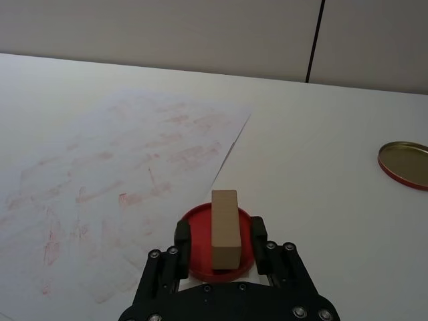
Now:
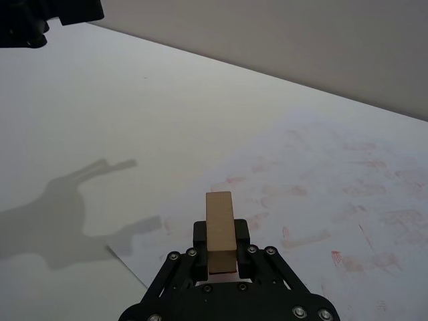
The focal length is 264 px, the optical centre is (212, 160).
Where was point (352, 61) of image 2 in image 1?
[164, 37]
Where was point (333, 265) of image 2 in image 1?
[117, 204]
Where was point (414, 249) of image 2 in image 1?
[188, 174]
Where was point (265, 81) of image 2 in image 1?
[102, 70]
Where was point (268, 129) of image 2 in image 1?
[93, 111]
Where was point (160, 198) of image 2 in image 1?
out of view
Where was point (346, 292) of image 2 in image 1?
[121, 221]
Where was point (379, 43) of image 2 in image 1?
[175, 17]
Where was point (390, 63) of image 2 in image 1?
[190, 32]
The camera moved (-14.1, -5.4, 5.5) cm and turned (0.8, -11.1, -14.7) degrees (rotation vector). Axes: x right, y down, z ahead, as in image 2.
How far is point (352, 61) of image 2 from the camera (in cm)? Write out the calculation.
Same point in image 1: (164, 37)
Lens distortion: small
Corrected for the turn = (164, 37) rotated by (-0.8, 11.1, 14.7) degrees = (247, 40)
Shift in x = 247 - 352 = -105 px
Pixels from centre = 247 - 212 = 35 px
Depth = (focal length · move right - pixels from centre · move ahead) / shift = (264 · (-14.1) - 35 · 5.5) / (-105) = (-3722.4 - 192.5) / (-105) = -3914.9 / (-105) = 37.3 cm
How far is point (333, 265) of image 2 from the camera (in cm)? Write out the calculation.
Same point in image 1: (117, 204)
Lens distortion: small
Corrected for the turn = (117, 204) rotated by (-0.8, 11.1, 14.7) degrees = (163, 187)
Shift in x = 163 - 333 = -170 px
Pixels from centre = 163 - 212 = -49 px
Depth = (focal length · move right - pixels from centre · move ahead) / shift = (264 · (-14.1) - (-49) · 5.5) / (-170) = (-3722.4 - (-269.5)) / (-170) = -3452.9 / (-170) = 20.3 cm
